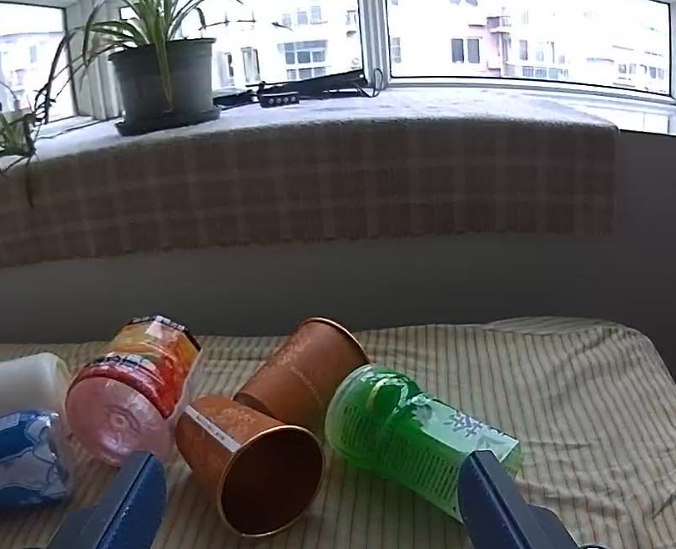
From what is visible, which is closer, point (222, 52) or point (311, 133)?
point (311, 133)

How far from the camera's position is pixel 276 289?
58.4cm

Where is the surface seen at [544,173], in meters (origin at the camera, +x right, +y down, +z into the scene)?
(0.227, -0.115, 0.529)

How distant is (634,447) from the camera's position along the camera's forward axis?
0.31 meters

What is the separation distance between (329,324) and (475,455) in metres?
0.27

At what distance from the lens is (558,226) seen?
1.802ft

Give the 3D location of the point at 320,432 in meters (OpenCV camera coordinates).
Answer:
(-0.011, 0.105, 0.333)

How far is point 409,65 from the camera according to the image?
122.1cm

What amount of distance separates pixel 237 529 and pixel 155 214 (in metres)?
0.40

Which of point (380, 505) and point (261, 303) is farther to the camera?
point (261, 303)

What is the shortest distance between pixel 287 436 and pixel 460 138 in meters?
0.37

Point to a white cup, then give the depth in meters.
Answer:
(10, 389), 0.319 meters

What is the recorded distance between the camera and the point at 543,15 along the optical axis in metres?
1.15

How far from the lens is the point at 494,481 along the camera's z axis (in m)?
0.10

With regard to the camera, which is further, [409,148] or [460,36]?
[460,36]

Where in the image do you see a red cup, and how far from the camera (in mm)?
[135,395], 302 mm

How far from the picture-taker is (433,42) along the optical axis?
1.20 metres

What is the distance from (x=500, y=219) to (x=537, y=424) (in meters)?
0.27

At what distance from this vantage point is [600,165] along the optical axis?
1.708 feet

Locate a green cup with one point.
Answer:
[411,440]
